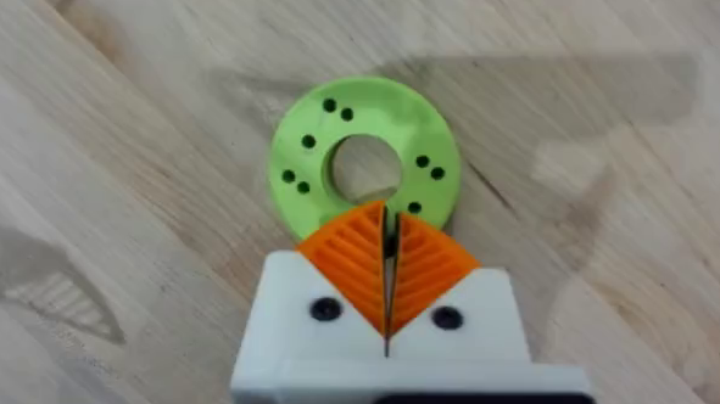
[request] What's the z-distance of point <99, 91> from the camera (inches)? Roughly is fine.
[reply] 9 in
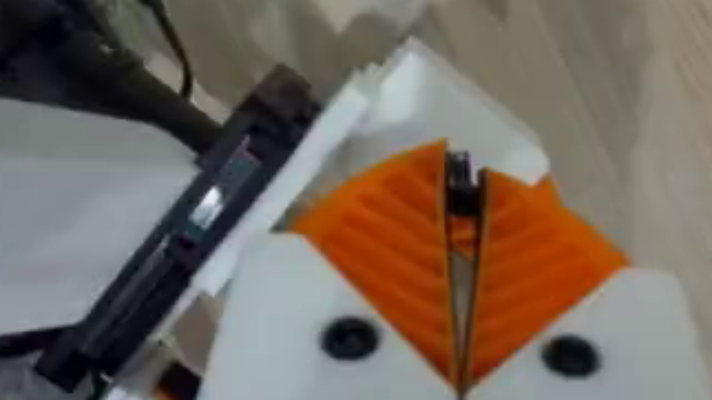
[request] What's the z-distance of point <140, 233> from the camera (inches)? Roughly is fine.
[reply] 9 in
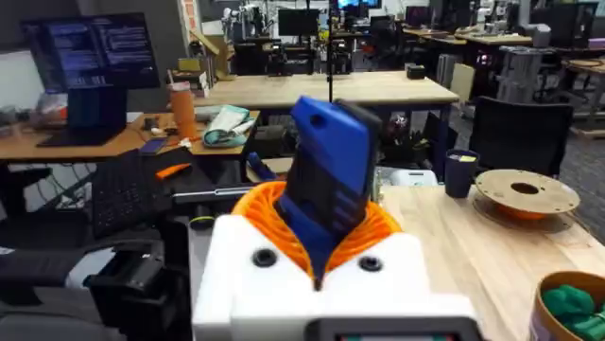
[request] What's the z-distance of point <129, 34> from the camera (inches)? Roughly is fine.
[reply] 71 in
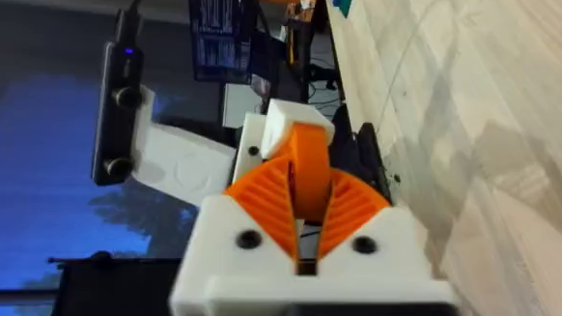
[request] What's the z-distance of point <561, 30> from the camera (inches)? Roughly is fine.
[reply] 8 in
